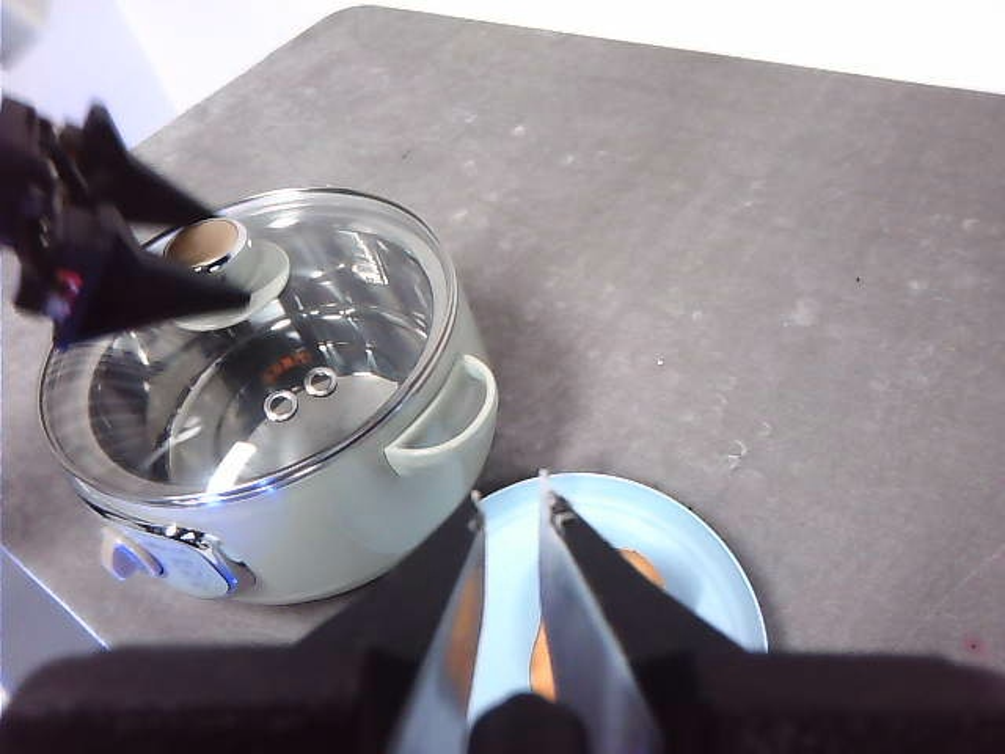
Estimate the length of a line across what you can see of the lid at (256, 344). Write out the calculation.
True size ≈ 23.2 cm
Opposite edges: (49, 434), (448, 261)
Size in pixels = √((448 − 49)² + (434 − 261)²) = 435 px
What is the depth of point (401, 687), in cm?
6.9
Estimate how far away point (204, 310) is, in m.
0.360
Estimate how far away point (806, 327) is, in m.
0.513
